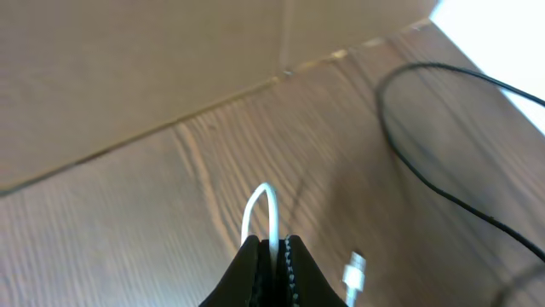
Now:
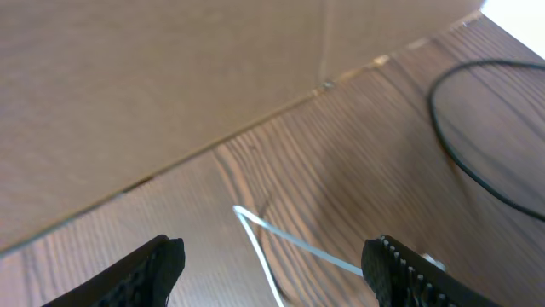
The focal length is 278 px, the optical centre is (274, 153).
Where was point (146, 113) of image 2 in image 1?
[104, 84]
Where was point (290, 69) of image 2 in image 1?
[251, 54]
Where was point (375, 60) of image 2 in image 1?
[334, 54]
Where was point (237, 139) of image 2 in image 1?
[197, 118]
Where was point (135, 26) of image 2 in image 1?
out of view
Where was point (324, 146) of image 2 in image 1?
[279, 130]
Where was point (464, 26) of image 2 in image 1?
[416, 30]
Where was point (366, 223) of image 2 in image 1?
[312, 202]
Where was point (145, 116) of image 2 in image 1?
[102, 87]
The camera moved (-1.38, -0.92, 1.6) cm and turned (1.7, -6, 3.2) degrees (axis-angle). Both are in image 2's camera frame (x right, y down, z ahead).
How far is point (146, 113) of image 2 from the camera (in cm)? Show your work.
Match in image 1: (104, 84)
Lens distortion: small
Without the rotation = (104, 84) rotated by (-1.7, 6, -3.2) degrees = (140, 104)
Shift in y = 104 − 113 = -9 px, too small to triangulate
Estimated depth ≈ 20.4 cm
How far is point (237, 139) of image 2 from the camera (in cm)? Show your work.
Match in image 1: (197, 118)
Lens distortion: small
Without the rotation = (197, 118) rotated by (-1.7, 6, -3.2) degrees = (226, 130)
Shift in x = 226 − 237 = -11 px
Pixels from centre = 226 − 274 = -48 px
Depth = (focal length × move right − pixels from centre × move ahead) / shift = (278 × (-1.38) − (-48) × 1.6) / (-11) = (-383.64 − (-76.8)) / (-11) = -306.84 / (-11) = 27.9 cm
